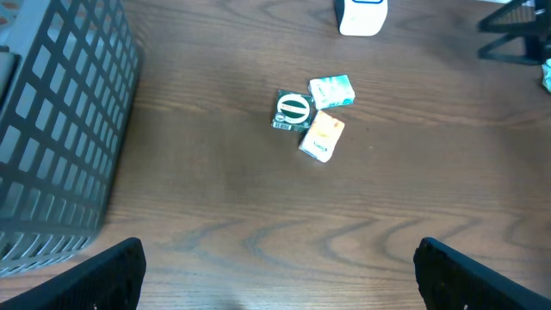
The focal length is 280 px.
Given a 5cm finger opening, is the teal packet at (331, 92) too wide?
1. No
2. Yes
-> 2
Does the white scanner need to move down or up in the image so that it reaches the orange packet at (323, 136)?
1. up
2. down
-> 2
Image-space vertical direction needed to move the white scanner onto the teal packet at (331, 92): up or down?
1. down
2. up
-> 1
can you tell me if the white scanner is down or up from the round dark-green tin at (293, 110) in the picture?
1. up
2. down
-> 1
